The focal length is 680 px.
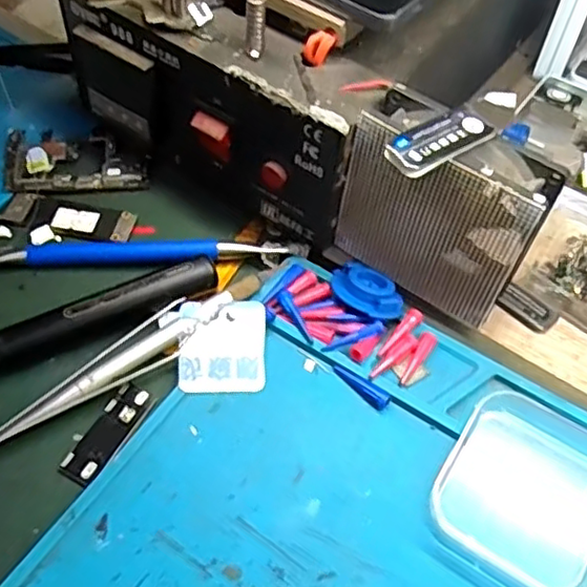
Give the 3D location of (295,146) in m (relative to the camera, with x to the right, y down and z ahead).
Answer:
(0.001, -0.062, 0.284)

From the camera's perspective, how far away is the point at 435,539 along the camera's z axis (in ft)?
0.84

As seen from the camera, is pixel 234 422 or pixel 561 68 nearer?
pixel 234 422

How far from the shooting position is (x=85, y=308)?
0.29m

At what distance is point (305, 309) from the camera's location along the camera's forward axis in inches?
12.17

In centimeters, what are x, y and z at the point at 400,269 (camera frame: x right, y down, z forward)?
(4.9, -1.1, 31.3)

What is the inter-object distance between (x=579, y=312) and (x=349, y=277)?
0.365 ft

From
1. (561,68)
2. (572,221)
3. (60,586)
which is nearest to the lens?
(60,586)

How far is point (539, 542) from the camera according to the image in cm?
25.4

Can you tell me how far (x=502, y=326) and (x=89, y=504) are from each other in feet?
0.64

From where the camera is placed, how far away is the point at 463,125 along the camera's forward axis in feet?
0.85

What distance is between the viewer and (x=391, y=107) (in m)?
0.28

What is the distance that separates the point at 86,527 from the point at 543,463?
6.97 inches

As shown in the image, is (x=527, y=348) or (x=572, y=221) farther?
(x=572, y=221)

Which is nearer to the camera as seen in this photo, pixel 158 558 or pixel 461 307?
pixel 158 558

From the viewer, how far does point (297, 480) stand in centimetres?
26.7

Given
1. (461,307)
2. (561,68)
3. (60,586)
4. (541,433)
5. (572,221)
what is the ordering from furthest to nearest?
(561,68)
(572,221)
(461,307)
(541,433)
(60,586)

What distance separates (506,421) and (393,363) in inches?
2.02

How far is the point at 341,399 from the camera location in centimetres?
28.9

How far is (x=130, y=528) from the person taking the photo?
0.25 meters

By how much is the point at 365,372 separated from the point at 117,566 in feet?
0.40

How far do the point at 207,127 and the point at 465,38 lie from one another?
13.5 cm

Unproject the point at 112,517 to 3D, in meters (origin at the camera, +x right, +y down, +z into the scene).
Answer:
(-0.067, 0.083, 0.254)
